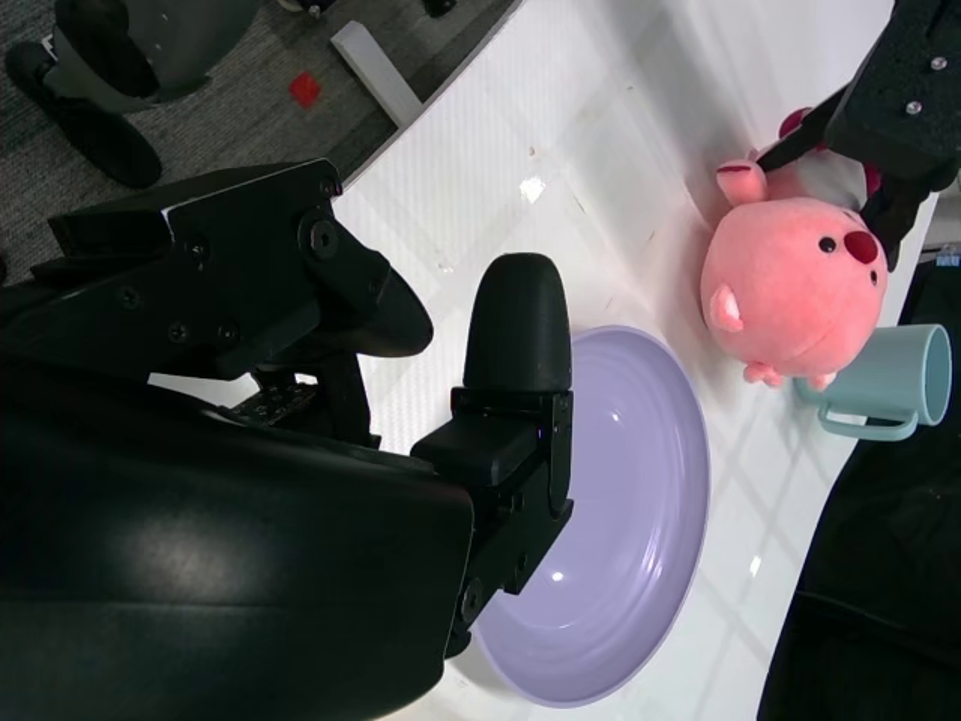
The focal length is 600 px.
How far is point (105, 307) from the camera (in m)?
0.068
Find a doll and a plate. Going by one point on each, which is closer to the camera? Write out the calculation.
Doll: at (796, 284), depth: about 34.5 cm
Plate: at (646, 496), depth: about 39.0 cm
Depths: 34.5 < 39.0
Closer to the camera: doll
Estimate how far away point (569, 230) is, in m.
0.340
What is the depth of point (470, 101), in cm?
29.2
